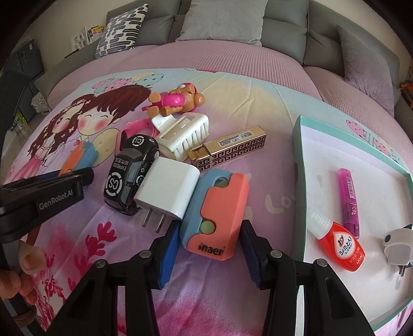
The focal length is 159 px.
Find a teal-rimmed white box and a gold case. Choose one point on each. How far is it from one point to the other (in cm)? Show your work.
Teal-rimmed white box: at (299, 134), depth: about 13.6 cm
Gold case: at (232, 149), depth: about 14.7 cm
Gap across the image: about 7.1 cm
Depth gap = 14.7 - 13.6 = 1.1 cm
Straight-line distance = sqrt(gap across the image^2 + depth gap^2) = sqrt(7.1^2 + 1.1^2) = 7.2 cm
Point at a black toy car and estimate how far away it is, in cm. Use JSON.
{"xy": [128, 170], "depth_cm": 11.4}
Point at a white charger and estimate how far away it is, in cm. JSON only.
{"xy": [167, 186], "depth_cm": 11.6}
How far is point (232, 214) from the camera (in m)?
0.108
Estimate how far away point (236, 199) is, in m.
0.114
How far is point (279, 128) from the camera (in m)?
0.181
